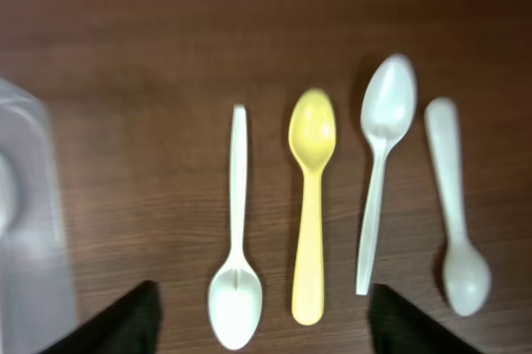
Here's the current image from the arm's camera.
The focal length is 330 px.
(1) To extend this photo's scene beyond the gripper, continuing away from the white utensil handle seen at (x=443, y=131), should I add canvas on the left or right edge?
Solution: Left.
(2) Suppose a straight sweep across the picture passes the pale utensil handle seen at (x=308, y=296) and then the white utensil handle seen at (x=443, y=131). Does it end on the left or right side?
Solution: Right.
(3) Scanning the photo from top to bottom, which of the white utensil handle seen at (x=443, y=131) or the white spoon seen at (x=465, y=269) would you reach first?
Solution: The white utensil handle.
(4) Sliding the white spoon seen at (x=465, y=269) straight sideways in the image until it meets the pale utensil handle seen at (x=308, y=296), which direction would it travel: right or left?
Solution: Left.
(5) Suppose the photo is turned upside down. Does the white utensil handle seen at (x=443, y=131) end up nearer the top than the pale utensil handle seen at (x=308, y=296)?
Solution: No.
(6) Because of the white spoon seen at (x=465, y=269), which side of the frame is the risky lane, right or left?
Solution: Right.
